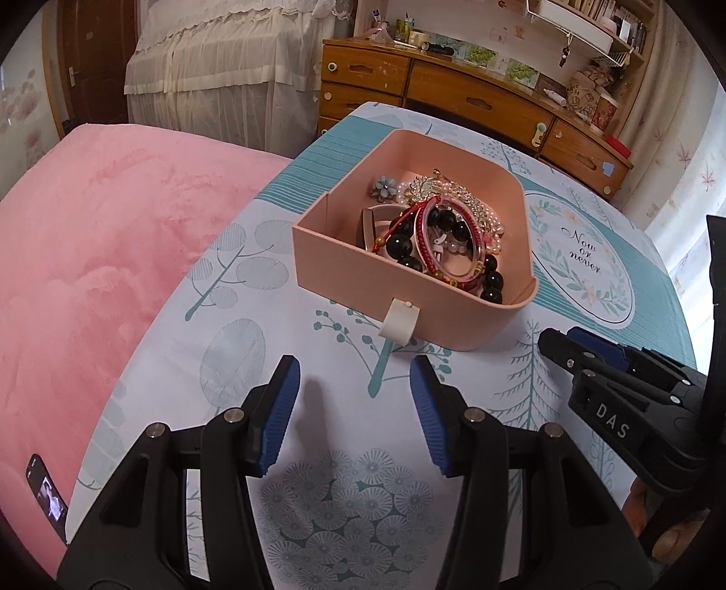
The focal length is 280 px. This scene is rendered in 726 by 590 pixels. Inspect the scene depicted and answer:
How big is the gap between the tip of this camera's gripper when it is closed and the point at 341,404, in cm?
2.8

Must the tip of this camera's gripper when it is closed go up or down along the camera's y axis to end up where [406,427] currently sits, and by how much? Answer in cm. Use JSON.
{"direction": "down", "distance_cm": 3.9}

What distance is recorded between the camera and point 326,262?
14.5cm

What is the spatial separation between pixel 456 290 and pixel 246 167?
1.565ft

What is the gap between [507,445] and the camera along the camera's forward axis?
0.060 m

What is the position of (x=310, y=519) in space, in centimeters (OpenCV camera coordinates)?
(-2.2, 11.1, 9.7)

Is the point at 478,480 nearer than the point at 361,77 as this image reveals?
Yes

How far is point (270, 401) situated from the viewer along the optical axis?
84mm

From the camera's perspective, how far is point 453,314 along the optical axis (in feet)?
0.441

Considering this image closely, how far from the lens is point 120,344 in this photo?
24.6cm

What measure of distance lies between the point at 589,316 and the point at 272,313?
0.867 feet

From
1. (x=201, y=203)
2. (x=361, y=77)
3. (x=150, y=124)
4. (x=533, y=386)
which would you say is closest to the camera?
(x=533, y=386)

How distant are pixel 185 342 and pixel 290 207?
0.438ft

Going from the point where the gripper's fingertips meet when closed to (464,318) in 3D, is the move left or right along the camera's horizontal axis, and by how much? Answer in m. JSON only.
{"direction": "right", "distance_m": 0.055}

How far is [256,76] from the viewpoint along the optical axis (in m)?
0.805

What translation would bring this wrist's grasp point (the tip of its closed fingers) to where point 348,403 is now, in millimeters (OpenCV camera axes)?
(-4, 26, 4)

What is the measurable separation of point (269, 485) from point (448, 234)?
198 mm

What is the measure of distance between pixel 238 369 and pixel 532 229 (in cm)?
29.1

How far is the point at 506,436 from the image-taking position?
6.3 centimetres

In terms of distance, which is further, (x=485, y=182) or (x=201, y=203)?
(x=201, y=203)

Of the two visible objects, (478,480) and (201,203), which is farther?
(201,203)

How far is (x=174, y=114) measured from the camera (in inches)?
41.07

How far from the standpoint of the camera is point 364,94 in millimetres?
846

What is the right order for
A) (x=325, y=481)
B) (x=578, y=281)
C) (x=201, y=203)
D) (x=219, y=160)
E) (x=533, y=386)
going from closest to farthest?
(x=325, y=481) → (x=533, y=386) → (x=578, y=281) → (x=201, y=203) → (x=219, y=160)

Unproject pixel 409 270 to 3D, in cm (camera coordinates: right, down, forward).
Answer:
(2.4, -0.7, 12.6)

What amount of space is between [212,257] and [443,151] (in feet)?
0.721

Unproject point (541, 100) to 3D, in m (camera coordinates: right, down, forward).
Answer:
(0.627, -0.625, 0.630)
